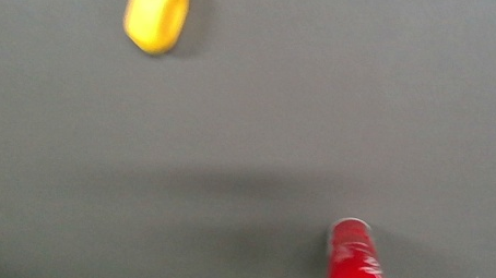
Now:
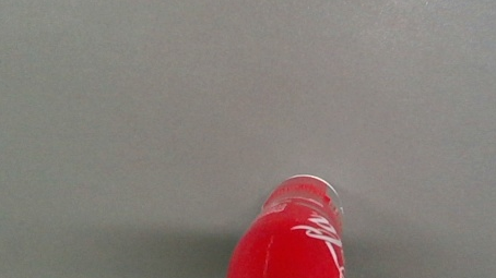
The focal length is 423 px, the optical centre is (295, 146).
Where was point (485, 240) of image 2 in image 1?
[452, 251]
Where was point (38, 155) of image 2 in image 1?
[178, 212]
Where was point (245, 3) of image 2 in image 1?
[307, 121]
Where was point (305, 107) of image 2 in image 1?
[344, 180]
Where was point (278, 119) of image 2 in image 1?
[328, 187]
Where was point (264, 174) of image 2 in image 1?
[320, 219]
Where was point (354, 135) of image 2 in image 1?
[374, 195]
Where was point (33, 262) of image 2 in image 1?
[177, 275]
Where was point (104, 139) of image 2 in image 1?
[220, 202]
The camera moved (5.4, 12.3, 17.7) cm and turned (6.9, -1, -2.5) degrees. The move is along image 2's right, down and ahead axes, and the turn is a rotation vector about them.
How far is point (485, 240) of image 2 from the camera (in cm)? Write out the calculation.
In image 1: (452, 251)
Lens distortion: small
Corrected for the turn = (452, 251) rotated by (-6.9, 1, 2.5) degrees = (461, 315)
Disparity in y = 315 − 240 = 75 px
Pixels from centre = 315 − 146 = 169 px
Depth = (focal length × move down − pixels from centre × move ahead) ÷ disparity = (423 × 12.3 − 169 × 17.7) ÷ 75 = (5202.9 − 2991.3) ÷ 75 = 2211.6 ÷ 75 = 29.5 cm
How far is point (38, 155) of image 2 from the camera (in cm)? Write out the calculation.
In image 1: (178, 212)
Lens distortion: small
Corrected for the turn = (178, 212) rotated by (-6.9, 1, 2.5) degrees = (179, 260)
Disparity in x = 179 − 38 = 141 px
Pixels from centre = 179 − 295 = -116 px
Depth = (focal length × move right − pixels from centre × move ahead) ÷ disparity = (423 × 5.4 − (-116) × 17.7) ÷ 141 = (2284.2 − (-2053.2)) ÷ 141 = 4337.4 ÷ 141 = 30.8 cm
